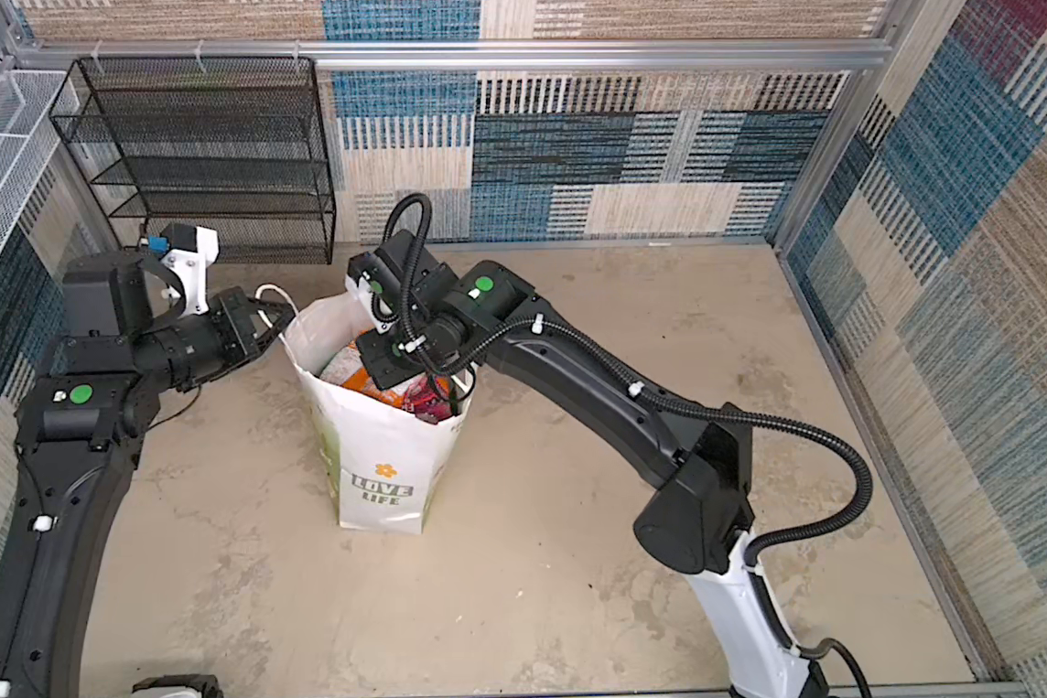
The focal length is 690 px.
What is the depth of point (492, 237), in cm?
127.6
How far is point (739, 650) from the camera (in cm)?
63.4
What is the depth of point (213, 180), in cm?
116.5
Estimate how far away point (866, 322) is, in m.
1.059
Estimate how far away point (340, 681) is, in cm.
79.7
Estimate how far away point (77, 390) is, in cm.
50.0
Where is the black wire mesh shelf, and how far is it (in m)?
(156, 144), 1.106 m
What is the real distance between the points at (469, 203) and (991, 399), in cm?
77.3
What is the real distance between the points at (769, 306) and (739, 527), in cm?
67.3
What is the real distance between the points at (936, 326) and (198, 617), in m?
1.015
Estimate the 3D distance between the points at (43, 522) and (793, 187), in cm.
121.8
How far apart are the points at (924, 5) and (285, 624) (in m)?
1.149
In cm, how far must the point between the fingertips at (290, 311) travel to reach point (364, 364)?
9.9
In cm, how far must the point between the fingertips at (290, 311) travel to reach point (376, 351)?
10.1
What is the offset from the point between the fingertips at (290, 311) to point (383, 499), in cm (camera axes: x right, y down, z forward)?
9.1, 22.3, 10.5
